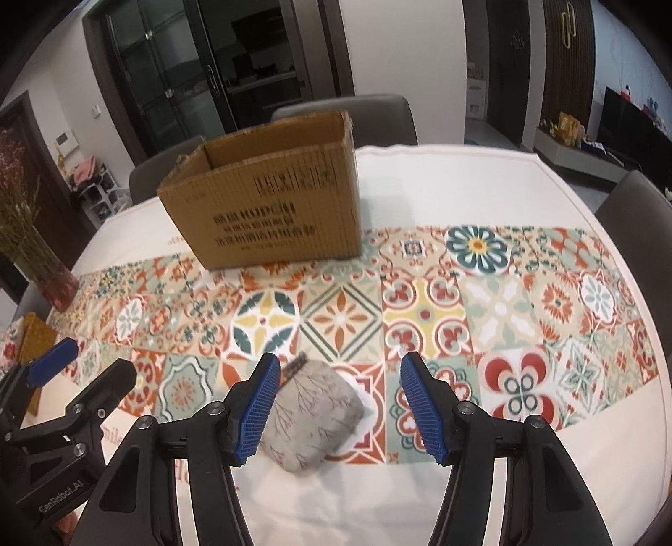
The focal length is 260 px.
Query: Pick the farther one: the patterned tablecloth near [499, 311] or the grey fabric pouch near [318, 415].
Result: the patterned tablecloth
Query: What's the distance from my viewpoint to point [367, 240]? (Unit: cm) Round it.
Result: roughly 34 centimeters
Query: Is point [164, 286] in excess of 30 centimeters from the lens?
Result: yes
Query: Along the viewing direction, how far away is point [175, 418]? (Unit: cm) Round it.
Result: roughly 23 centimeters
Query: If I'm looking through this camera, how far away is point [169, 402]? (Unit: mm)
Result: roughly 238 millimeters
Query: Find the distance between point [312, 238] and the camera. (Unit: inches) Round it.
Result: roughly 12 inches
